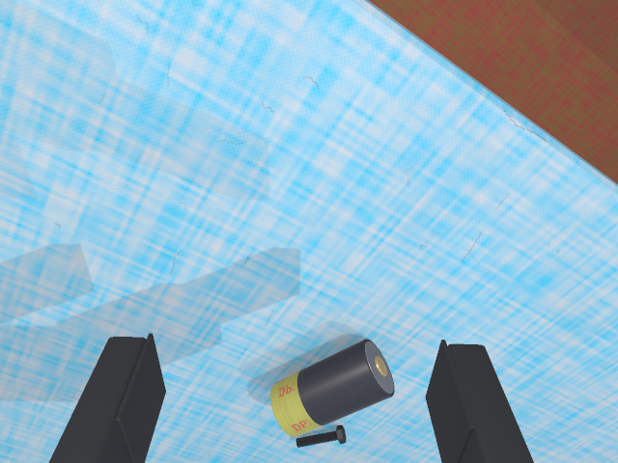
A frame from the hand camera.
- How much more forward travel do the fingers need to be level with the battery? [cm] Roughly is fine.
- Roughly 4 cm
- Approach-axis distance from fingertips to point column 404, row 228, please. [cm] Roughly is fine.
- Roughly 7 cm
- Teleop check — nudging the hand 12 cm forward, would it still be short of the bolt? Answer yes or no.
- No
- Compared with the jaws, is the bolt on the left or the right?
- Right
- distance from fingertips to point column 191, row 393? [cm] Roughly is fine.
- Roughly 13 cm
